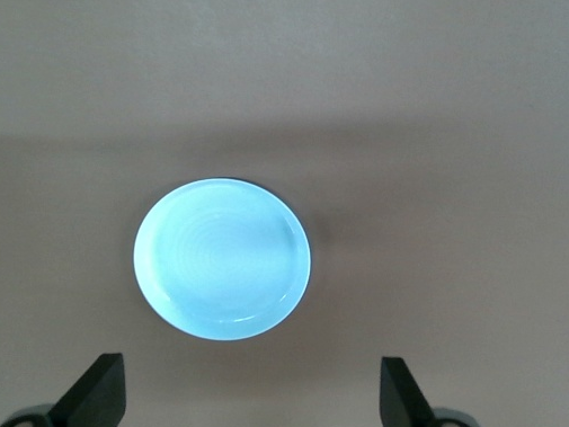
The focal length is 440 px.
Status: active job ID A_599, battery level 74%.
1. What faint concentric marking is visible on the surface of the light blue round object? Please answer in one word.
Rings
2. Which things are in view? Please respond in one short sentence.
A pale blue plate on a plain grey-brown surface and two black gripper fingers are in view.
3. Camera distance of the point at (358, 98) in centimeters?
about 42.9 cm
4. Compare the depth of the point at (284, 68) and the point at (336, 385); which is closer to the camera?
the point at (284, 68)
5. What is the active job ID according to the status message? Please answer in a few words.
A_599
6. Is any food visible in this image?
No, there is none.
